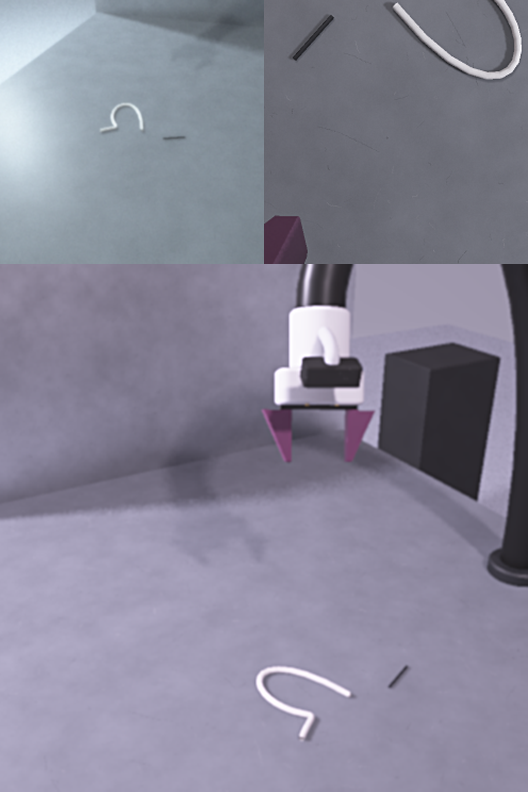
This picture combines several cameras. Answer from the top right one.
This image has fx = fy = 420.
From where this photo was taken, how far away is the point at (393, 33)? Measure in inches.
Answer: 14.2 in
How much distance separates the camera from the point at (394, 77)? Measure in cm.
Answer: 36.6 cm
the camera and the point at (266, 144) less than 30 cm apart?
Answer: Nope
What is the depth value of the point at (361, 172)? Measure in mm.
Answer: 379 mm
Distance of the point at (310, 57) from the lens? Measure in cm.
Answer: 37.0 cm
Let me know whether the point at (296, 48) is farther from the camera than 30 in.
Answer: Nope
